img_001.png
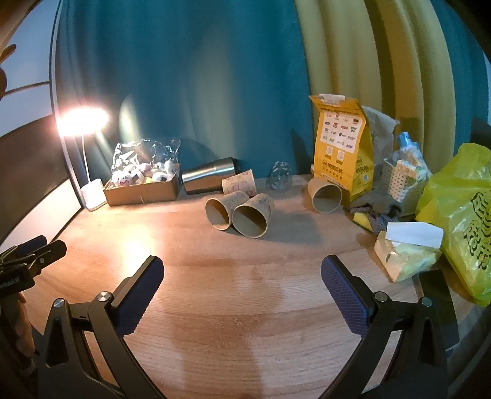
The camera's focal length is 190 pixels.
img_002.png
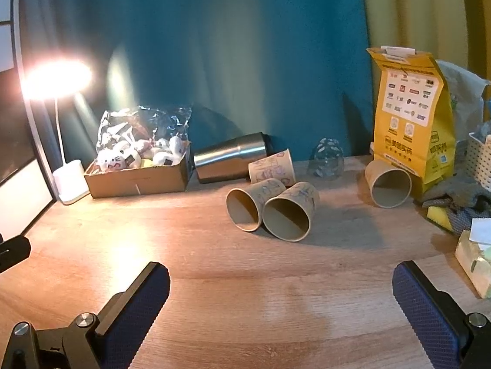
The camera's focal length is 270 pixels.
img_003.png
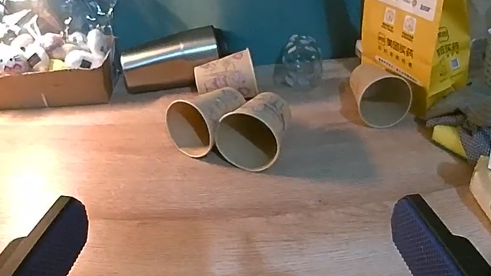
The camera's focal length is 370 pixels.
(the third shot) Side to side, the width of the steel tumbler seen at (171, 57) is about 8cm.
